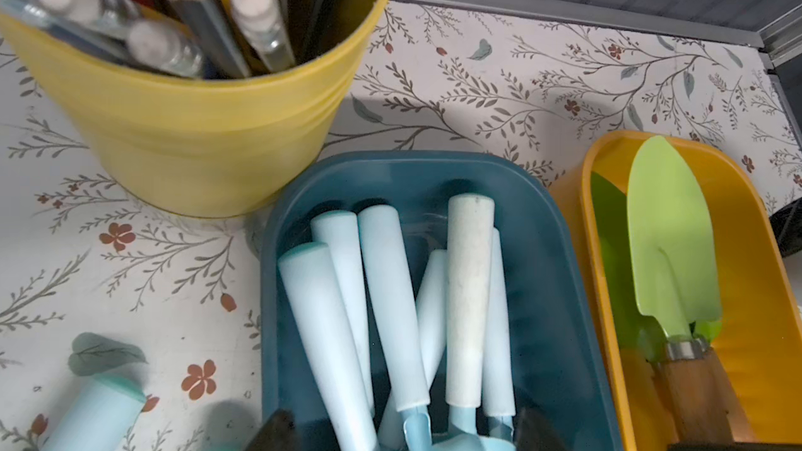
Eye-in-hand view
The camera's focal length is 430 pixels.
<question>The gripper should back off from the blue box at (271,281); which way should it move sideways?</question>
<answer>right</answer>
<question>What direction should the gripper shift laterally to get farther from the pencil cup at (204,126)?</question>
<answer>right</answer>
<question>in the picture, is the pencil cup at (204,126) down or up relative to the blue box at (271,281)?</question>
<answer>up</answer>
